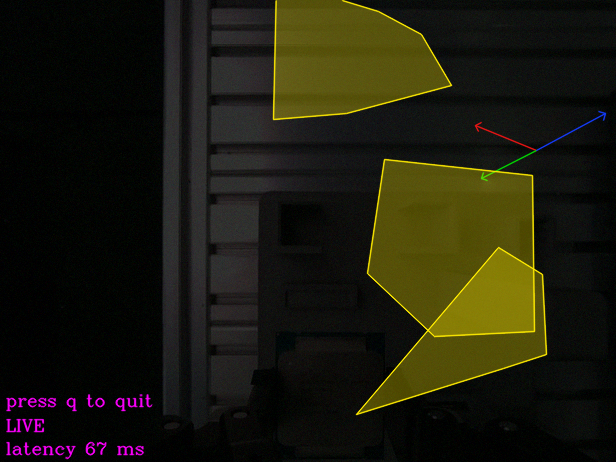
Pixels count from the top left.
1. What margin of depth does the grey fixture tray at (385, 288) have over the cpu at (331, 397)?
14.7cm, approximately.
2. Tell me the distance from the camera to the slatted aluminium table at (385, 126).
Its depth is about 30.7cm.
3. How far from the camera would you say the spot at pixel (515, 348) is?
Around 29.9cm.
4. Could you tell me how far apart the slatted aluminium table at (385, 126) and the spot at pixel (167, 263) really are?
Close to 20.5cm.
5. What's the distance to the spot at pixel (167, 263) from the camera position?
Somewhere near 30.1cm.
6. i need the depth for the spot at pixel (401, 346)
Maybe 29.7cm.
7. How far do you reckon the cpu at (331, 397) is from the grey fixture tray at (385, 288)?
I'd say 15.8cm.
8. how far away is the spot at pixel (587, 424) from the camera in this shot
Depth: 30.4cm.
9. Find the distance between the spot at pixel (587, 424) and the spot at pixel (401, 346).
approx 16.6cm
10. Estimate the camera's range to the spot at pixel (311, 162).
Approximately 30.7cm.
